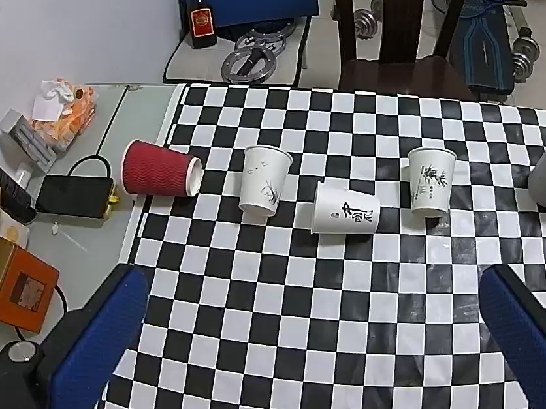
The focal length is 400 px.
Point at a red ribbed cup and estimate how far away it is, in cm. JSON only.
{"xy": [162, 168], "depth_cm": 56.1}
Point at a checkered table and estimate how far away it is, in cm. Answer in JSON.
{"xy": [374, 327], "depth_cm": 48.4}
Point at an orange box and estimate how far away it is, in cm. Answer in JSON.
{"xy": [12, 291], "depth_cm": 42.1}
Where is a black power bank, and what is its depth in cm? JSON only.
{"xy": [74, 196], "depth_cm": 59.0}
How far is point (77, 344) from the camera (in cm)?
7.3
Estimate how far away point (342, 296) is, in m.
0.51
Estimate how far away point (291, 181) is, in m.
0.61
